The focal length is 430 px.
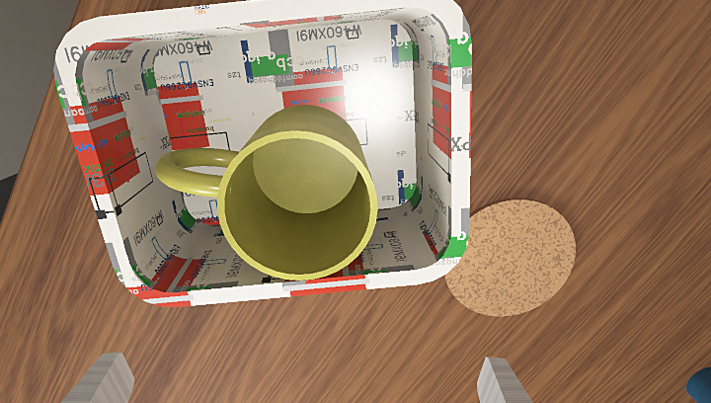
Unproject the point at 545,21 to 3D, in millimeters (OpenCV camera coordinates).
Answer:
(103, -98, 238)

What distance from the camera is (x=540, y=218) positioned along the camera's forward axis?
0.275m

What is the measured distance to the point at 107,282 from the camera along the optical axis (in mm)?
276

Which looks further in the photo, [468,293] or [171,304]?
[468,293]

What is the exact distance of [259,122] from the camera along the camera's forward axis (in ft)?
0.799

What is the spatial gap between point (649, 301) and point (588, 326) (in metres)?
0.044

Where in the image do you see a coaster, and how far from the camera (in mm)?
[513,258], 284 mm

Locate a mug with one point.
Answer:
(287,193)

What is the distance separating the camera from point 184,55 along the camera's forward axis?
22.9 centimetres

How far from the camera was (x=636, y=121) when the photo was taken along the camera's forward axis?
0.261 metres

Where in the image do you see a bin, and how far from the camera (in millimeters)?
(242, 88), 236 millimeters

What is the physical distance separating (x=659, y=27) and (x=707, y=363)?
0.251 meters

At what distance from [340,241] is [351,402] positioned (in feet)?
0.574

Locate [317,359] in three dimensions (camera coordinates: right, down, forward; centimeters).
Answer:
(-2.8, 11.4, 30.7)

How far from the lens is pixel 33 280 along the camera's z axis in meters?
0.272

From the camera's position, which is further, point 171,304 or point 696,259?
point 696,259

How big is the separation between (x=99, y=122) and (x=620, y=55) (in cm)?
26.9

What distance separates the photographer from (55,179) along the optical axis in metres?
0.250

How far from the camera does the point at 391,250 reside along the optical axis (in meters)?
0.213

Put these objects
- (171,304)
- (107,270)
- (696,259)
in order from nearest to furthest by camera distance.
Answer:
(171,304) < (107,270) < (696,259)
